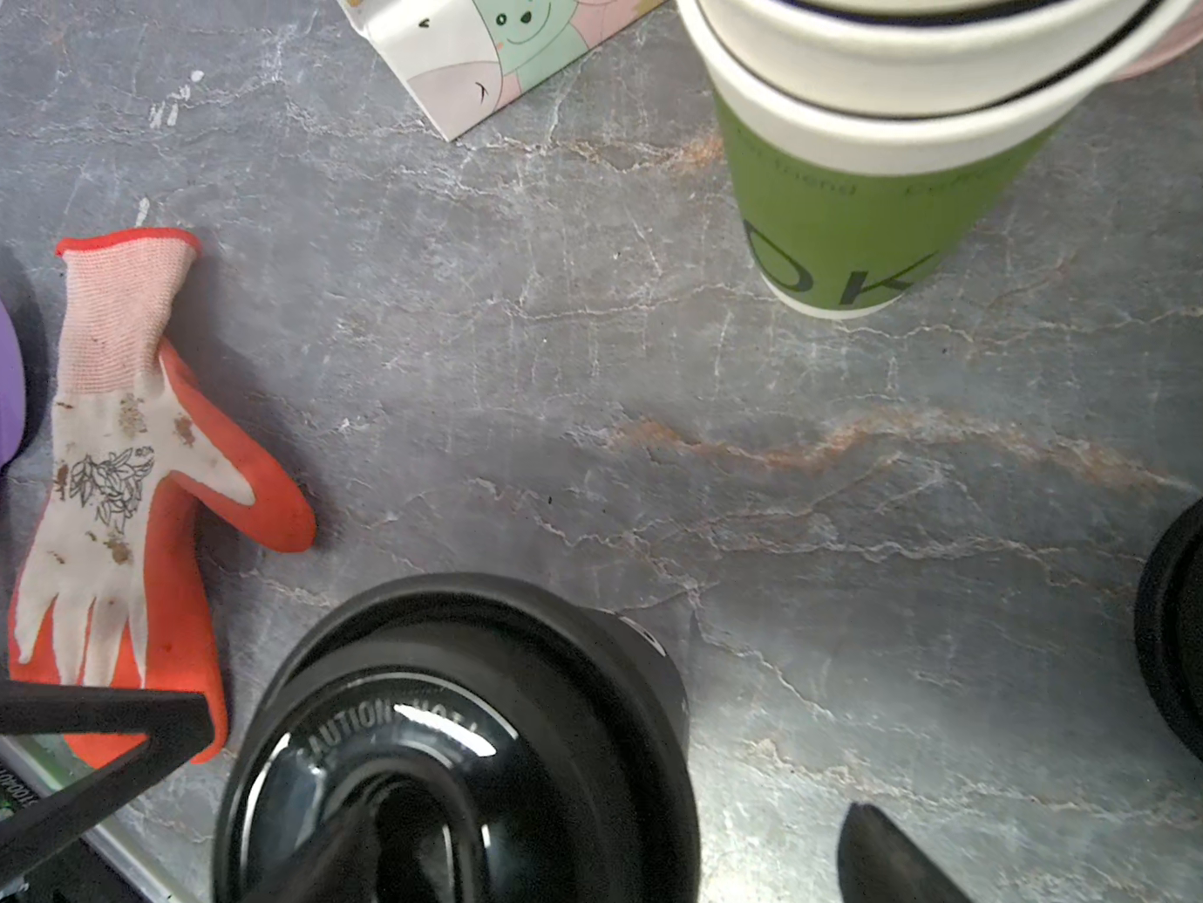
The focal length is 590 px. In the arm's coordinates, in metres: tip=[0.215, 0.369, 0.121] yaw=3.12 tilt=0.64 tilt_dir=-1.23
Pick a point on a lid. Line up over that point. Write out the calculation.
Lid: at (466, 769)
Going straight down, the gripper lands at: (683, 713)
Error right in the image ≈ -0.016 m
Error up in the image ≈ 0.014 m (measured parallel to the ground, though from here the point appears below the landing spot)
Image right, in the arm's axes = (cos(yaw), sin(yaw)) = (cos(3.12), sin(3.12)) = (-1.000, 0.022)
Image up, in the arm's axes = (-sin(yaw), cos(yaw)) = (-0.022, -1.000)
Move = error right × image right + error up × image up = -0.016 × (-1.000, 0.022) + 0.014 × (-0.022, -1.000) = (0.016, -0.014) m
Target = tip + move = (0.215, 0.369) + (0.016, -0.014) = (0.231, 0.355) m
Length of the move = √(0.016² + (-0.014)²) = 0.021 m
Lined up to begin with (within 0.02 m)? 0.021 ≥ 0.02, so no
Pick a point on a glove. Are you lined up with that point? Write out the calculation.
Glove: at (122, 508)
Going straight down, the gripper lands at: (683, 713)
Error right in the image ≈ -0.233 m
Error up in the image ≈ 0.067 m
Image right, in the arm's axes = (cos(yaw), sin(yaw)) = (cos(3.12), sin(3.12)) = (-1.000, 0.022)
Image up, in the arm's axes = (-sin(yaw), cos(yaw)) = (-0.022, -1.000)
Move = error right × image right + error up × image up = -0.233 × (-1.000, 0.022) + 0.067 × (-0.022, -1.000) = (0.232, -0.072) m
Target = tip + move = (0.215, 0.369) + (0.232, -0.072) = (0.447, 0.297) m
Length of the move = √(0.232² + (-0.072)²) = 0.243 m
Lined up (within 0.02 m)? 0.243 ≥ 0.02, so no
